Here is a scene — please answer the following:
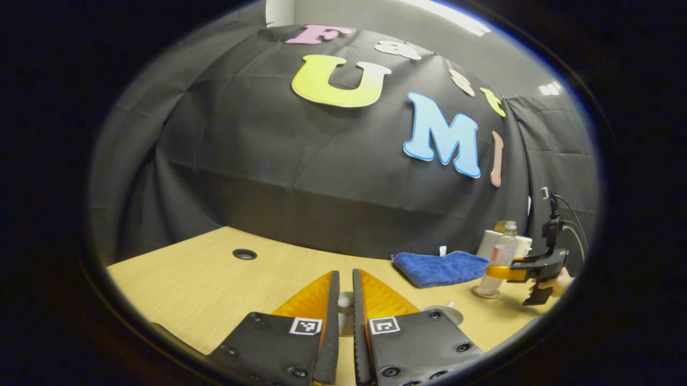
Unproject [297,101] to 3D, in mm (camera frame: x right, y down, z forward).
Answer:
(-150, -359, 466)

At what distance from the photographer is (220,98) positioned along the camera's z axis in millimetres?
421

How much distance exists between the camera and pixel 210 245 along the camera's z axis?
32.3 centimetres

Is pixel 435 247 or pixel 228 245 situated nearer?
pixel 228 245

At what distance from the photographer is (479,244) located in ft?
1.882

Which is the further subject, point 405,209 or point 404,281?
point 405,209

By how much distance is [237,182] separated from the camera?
0.461 meters

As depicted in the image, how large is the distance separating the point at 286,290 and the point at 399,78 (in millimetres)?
875

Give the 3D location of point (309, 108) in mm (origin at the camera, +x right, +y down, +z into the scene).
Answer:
(-105, -325, 478)

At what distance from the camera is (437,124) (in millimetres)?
537

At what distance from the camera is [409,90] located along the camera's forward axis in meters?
0.527

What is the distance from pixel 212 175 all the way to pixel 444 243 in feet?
2.865

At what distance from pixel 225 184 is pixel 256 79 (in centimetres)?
46.6

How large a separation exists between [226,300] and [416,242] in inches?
22.42

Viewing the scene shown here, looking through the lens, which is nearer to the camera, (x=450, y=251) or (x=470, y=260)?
(x=470, y=260)

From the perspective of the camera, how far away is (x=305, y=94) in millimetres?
459

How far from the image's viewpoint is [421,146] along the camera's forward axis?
20.84 inches
